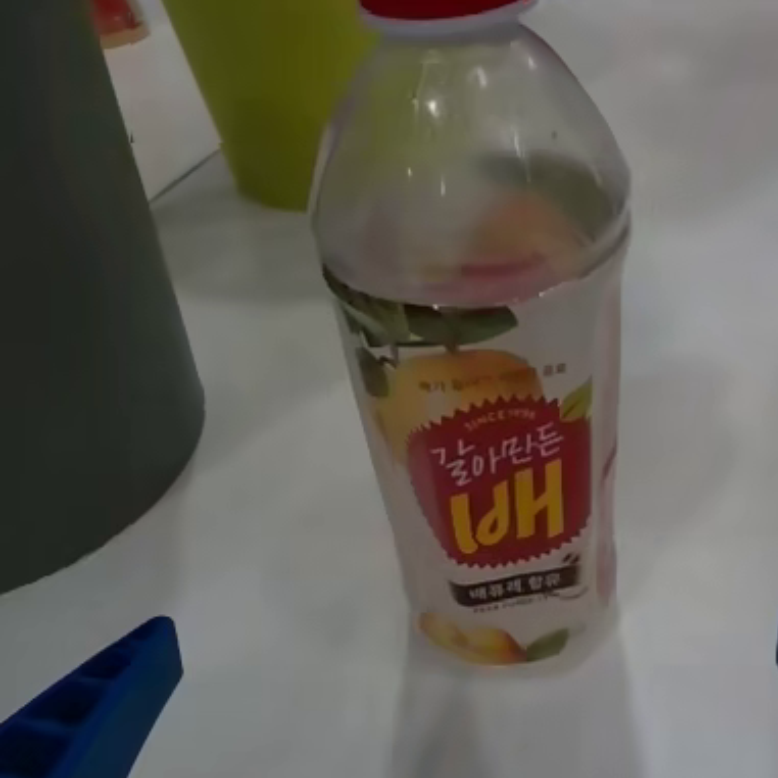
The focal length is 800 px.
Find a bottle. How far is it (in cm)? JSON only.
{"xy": [476, 282], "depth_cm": 14.6}
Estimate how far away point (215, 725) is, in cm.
24.1
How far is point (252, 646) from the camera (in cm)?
26.0
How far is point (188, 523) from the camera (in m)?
0.303
